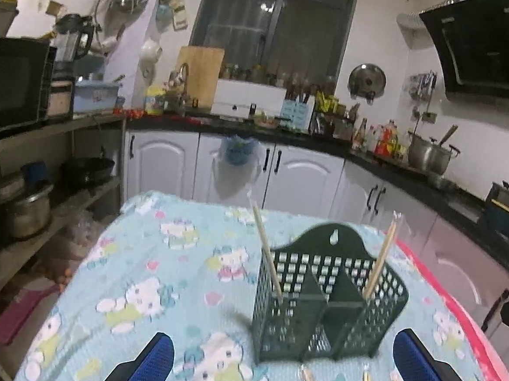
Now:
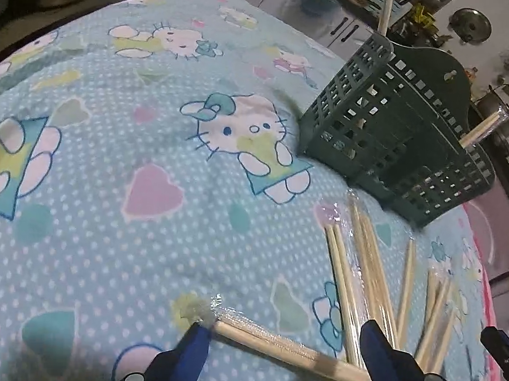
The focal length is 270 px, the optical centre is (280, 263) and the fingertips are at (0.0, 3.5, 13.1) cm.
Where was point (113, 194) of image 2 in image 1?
out of view
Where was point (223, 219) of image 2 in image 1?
out of view
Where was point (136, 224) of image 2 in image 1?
out of view
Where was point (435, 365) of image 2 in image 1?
out of view
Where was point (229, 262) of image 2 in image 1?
out of view
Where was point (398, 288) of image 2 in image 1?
out of view
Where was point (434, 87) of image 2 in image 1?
[329, 252]
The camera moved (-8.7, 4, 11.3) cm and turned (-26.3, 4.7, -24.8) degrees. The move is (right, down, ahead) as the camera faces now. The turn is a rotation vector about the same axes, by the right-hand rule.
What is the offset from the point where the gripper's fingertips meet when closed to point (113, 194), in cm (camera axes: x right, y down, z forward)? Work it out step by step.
Same point in image 1: out of view, so can't triangulate
Depth by eye ≈ 11.1 cm
Right of the camera ≈ -8.2 cm
Down from the camera ≈ -3.4 cm
Offset = (right, down, depth) - fingertips = (-8.2, -3.4, 11.1) - (0.0, 3.5, 13.1) = (-8.2, -6.9, -2.0) cm
If I closed now, would that point be between the fingertips? no
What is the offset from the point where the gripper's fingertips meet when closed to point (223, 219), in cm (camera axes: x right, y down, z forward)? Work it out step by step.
Same point in image 1: out of view, so can't triangulate
Depth by eye ≈ 14.3 cm
Right of the camera = (x - centre x) × depth / focal length = (223 - 280) × 14.3 / 270 = -3.0 cm
Down from the camera = (y - centre y) × depth / focal length = (219 - 263) × 14.3 / 270 = -2.3 cm
Offset = (right, down, depth) - fingertips = (-3.0, -2.3, 14.3) - (0.0, 3.5, 13.1) = (-3.0, -5.8, 1.2) cm
If I closed now, would that point be between the fingertips? no
